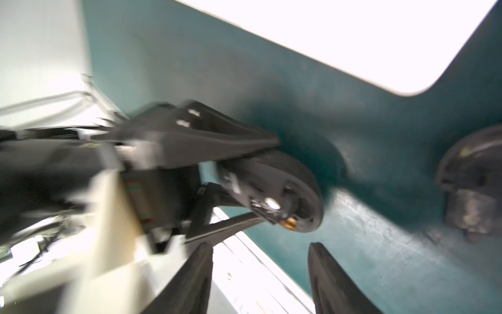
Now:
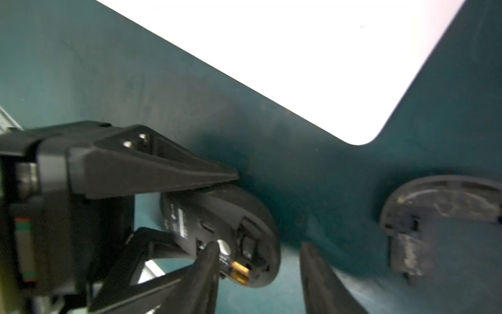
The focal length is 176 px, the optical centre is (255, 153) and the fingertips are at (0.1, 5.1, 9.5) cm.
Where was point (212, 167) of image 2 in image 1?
[254, 134]
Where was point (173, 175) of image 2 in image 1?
[222, 146]
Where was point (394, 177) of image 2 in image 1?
[460, 125]
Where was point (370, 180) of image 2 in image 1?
[427, 132]
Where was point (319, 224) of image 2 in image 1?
[366, 179]
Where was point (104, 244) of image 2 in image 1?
[183, 195]
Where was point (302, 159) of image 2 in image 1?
[347, 115]
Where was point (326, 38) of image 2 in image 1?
out of view
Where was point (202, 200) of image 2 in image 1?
[249, 165]
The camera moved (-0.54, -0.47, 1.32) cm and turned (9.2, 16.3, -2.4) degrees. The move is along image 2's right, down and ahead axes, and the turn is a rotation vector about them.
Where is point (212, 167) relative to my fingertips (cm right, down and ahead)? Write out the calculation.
Same point in image 1: (254, 134)
Lens distortion: small, but non-square pixels can throw off triangulation
Depth ~ 11.5 cm
Right of the camera = (x - centre x) * depth / focal length = (212 - 255) * 11.5 / 176 = -2.8 cm
Down from the camera = (y - centre y) * depth / focal length = (167 - 153) * 11.5 / 176 = 0.9 cm
Offset = (right, down, depth) - fingertips = (-2.8, 0.9, 11.5) - (0.1, 5.1, 9.5) = (-2.9, -4.2, 2.0) cm
Would the fingertips close on that exact spot? no
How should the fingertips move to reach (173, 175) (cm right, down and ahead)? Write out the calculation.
Same point in image 1: (222, 146)
Lens distortion: small, but non-square pixels can throw off triangulation
Depth ~ 9.3 cm
Right of the camera = (x - centre x) * depth / focal length = (173 - 255) * 9.3 / 176 = -4.3 cm
Down from the camera = (y - centre y) * depth / focal length = (175 - 153) * 9.3 / 176 = 1.2 cm
Offset = (right, down, depth) - fingertips = (-4.3, 1.2, 9.3) - (0.1, 5.1, 9.5) = (-4.4, -3.9, -0.2) cm
Would the fingertips close on that exact spot? no
